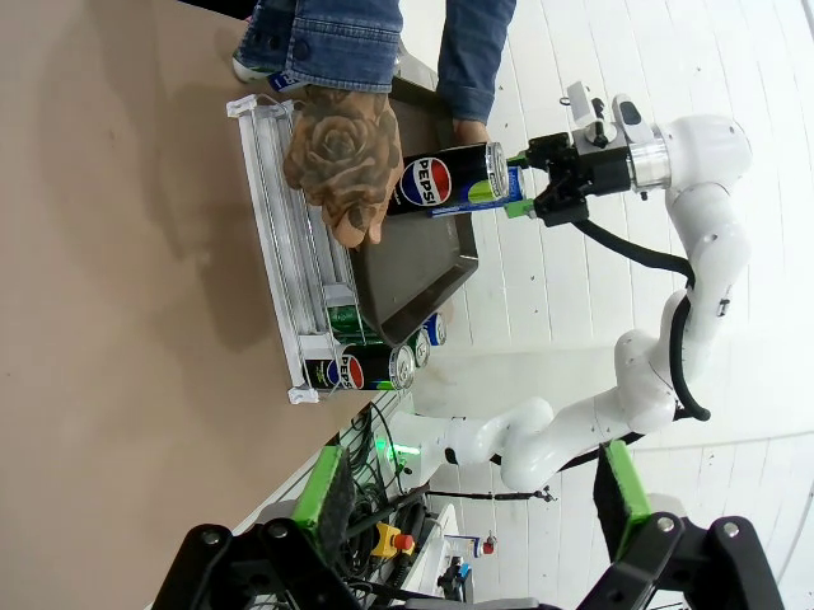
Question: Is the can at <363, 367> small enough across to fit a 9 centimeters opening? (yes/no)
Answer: Yes

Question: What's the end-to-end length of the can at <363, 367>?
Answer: Approximately 13.6 centimeters

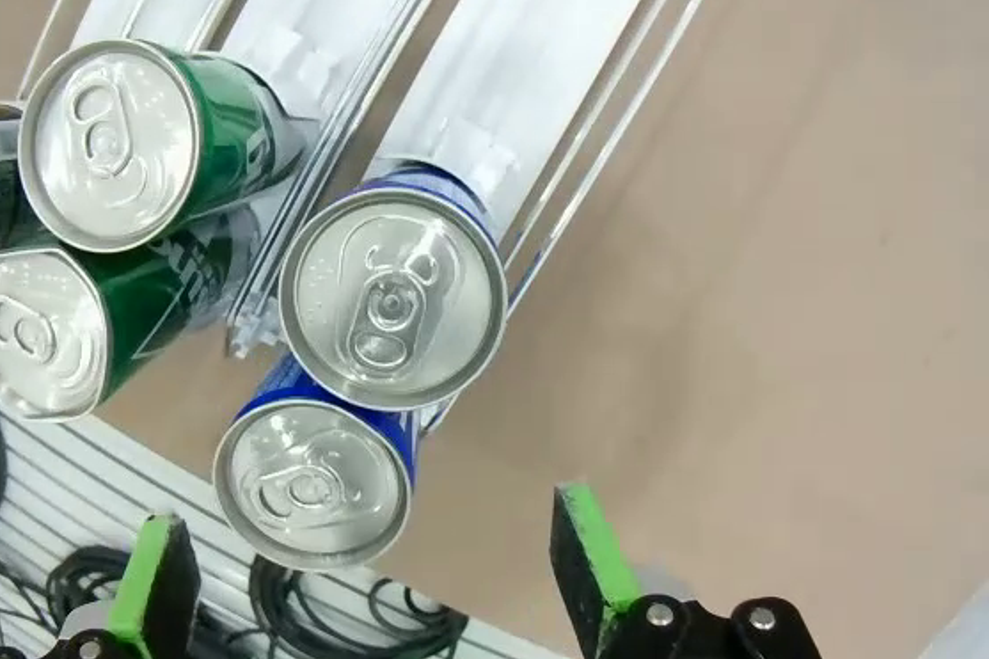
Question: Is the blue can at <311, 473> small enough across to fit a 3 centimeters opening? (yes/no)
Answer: No

